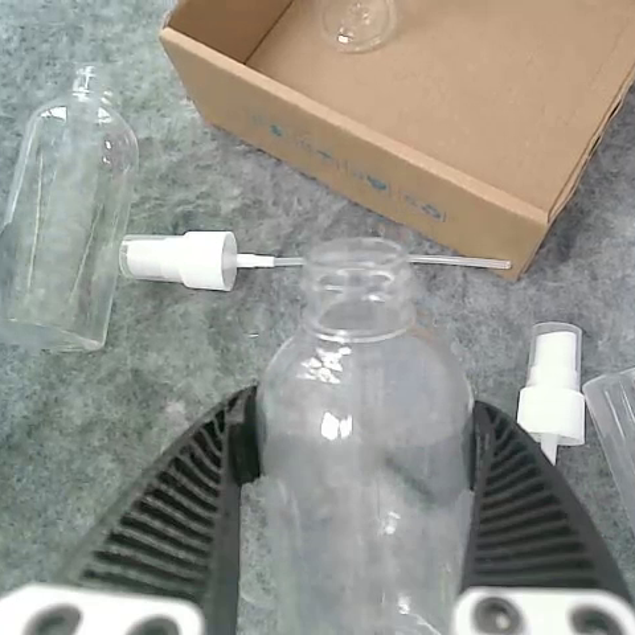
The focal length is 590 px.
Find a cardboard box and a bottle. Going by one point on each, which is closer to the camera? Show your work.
Cardboard box: pixel (461, 128), depth ≈ 26.3 cm
Bottle: pixel (367, 397), depth ≈ 11.4 cm
Depths: 11.4 < 26.3
Answer: bottle
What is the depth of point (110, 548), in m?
0.087
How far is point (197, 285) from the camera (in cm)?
23.8
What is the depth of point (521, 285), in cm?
24.2
